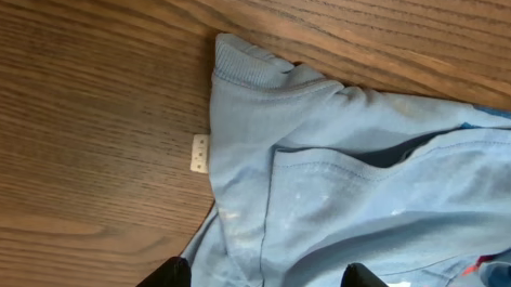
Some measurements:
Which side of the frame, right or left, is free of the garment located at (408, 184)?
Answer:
left
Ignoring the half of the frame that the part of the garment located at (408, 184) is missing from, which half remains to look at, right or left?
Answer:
right
